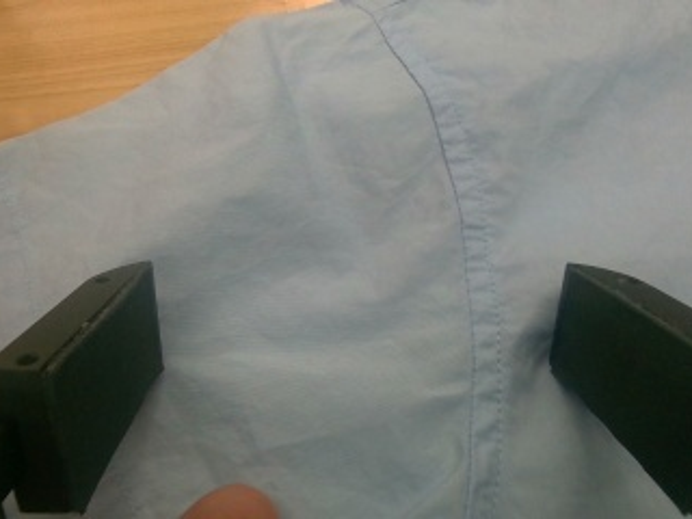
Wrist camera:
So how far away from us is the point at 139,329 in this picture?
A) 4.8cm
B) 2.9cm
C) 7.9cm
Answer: C
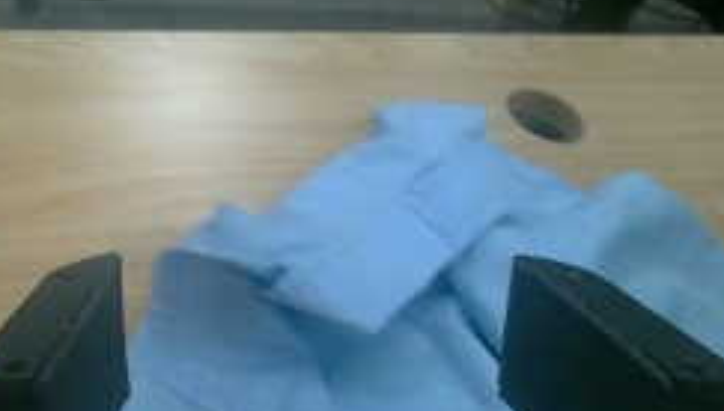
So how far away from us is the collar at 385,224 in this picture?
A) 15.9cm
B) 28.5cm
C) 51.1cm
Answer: B
